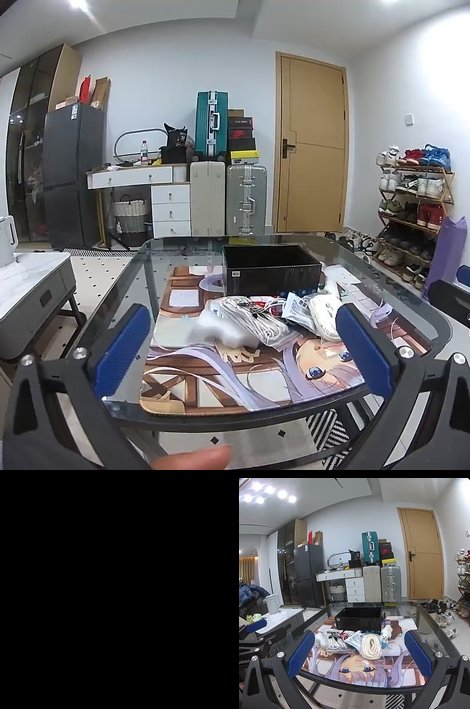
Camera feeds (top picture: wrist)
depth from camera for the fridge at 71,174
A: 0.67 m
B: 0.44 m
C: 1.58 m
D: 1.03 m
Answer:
C
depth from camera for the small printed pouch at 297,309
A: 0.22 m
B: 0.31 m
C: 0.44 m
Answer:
B
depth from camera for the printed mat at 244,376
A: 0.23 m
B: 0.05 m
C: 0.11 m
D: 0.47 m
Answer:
A
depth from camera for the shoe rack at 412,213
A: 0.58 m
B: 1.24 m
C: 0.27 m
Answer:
B
